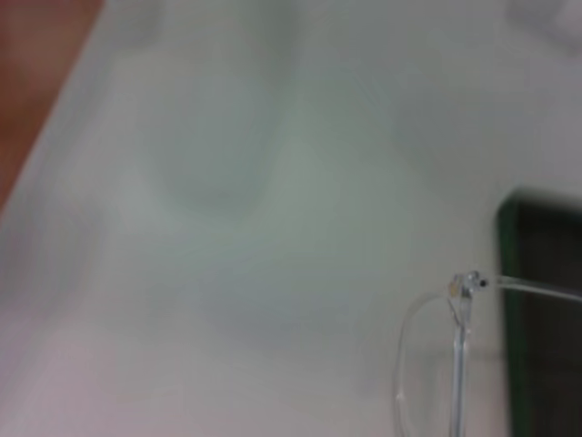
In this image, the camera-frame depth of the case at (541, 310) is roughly 0.30 m.
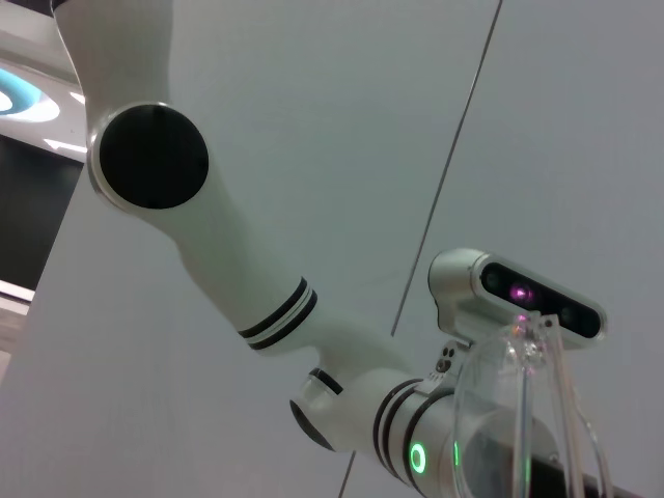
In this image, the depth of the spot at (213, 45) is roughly 0.70 m.
